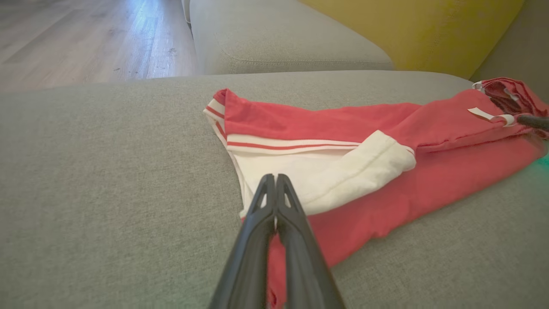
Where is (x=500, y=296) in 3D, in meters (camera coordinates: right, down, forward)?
(0.167, 0.098, 0.142)

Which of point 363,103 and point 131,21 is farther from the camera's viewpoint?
point 131,21

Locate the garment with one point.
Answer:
[343,125]

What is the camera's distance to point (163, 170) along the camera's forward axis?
0.169 m

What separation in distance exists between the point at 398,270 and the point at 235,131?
6.43 inches

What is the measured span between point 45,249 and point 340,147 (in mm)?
219

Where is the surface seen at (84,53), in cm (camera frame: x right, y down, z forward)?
(-108.0, -62.8, 113.2)

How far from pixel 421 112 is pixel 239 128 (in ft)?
0.674

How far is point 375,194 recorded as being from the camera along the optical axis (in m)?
0.166

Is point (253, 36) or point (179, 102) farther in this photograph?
point (253, 36)

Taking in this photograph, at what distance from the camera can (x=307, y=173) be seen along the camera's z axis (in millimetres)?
160

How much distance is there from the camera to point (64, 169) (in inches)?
6.30

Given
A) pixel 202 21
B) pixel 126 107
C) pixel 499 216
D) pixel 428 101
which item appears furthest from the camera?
pixel 202 21

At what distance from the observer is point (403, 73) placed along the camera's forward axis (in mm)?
436

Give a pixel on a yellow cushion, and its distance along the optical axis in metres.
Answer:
(408, 30), 0.629 metres

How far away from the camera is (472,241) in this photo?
16.5cm

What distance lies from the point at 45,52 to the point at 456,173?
6.024ft

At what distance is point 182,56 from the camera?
1.260 meters

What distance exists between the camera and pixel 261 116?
193 mm
